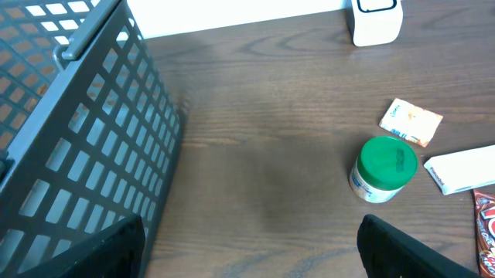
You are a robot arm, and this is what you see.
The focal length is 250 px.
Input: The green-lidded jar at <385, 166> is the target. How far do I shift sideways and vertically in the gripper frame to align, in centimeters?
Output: The in-plane displacement from the gripper axis to the green-lidded jar at <385, 166> amounts to 16.7 cm to the right and 9.2 cm down.
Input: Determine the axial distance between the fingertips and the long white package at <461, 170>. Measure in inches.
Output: 8.7 in.
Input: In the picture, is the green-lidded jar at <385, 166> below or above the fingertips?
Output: In the picture, the green-lidded jar at <385, 166> is above the fingertips.
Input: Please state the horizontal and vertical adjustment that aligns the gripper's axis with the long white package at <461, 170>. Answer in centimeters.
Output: You'd move 29.4 cm to the right and 11.8 cm down.
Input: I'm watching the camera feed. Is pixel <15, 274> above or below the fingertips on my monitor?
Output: Pixel <15, 274> appears below the fingertips in the image.
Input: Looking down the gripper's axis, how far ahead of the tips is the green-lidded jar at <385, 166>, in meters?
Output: Roughly 0.190 m ahead of the tips.
